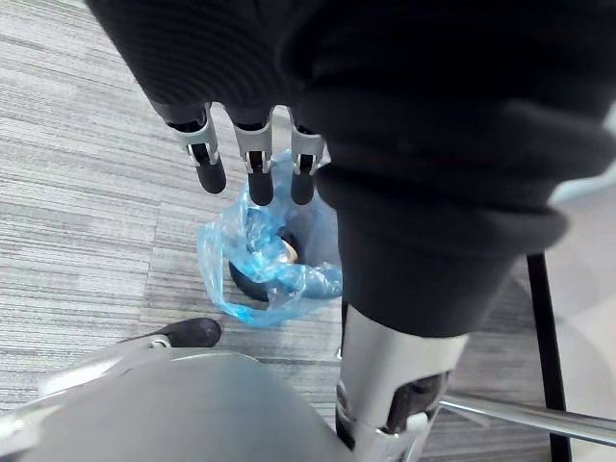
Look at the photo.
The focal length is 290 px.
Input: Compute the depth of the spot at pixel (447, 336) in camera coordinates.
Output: Roughly 7.1 cm
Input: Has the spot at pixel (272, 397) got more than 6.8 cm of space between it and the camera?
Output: Yep
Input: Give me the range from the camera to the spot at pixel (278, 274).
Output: Roughly 35.0 cm
